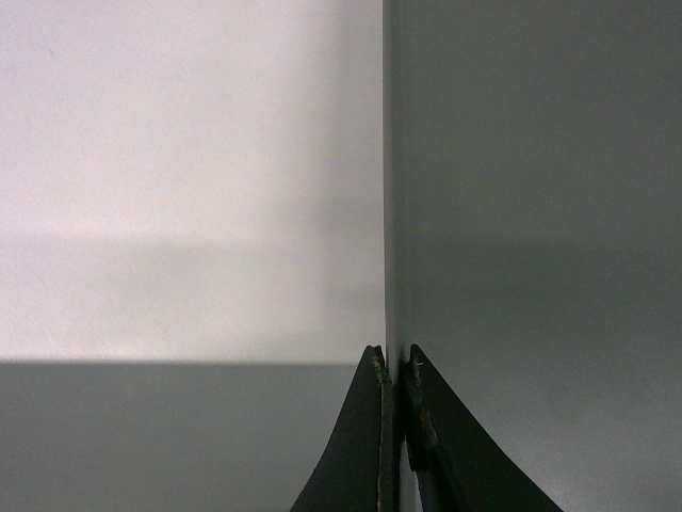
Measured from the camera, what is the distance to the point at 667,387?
10.8 cm

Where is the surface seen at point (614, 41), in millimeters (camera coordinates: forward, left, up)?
(136, -84, 72)

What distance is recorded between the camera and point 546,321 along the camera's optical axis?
11.0 cm

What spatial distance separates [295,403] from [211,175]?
0.110 metres

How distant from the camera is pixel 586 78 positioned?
12.9 cm

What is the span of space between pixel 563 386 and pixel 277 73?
0.591ft

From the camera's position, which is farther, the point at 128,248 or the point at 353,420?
the point at 128,248

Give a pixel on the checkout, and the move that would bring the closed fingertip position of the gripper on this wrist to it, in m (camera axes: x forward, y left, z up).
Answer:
(193,160), offset (0.094, 0.079, 0.070)

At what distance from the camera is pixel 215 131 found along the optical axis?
19.8 centimetres

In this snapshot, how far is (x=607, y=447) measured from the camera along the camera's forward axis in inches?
4.12

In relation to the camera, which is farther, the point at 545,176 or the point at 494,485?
the point at 545,176

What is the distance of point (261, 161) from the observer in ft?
0.640

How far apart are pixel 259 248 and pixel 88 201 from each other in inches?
3.06

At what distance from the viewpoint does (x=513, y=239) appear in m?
0.116

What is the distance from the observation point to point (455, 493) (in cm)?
6.5

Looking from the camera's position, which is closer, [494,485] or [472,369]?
[494,485]

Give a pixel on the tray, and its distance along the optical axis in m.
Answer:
(533, 213), 0.117 m

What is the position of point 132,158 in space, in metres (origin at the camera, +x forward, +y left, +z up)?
(0.193, 0.098, 0.048)

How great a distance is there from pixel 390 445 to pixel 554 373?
57mm
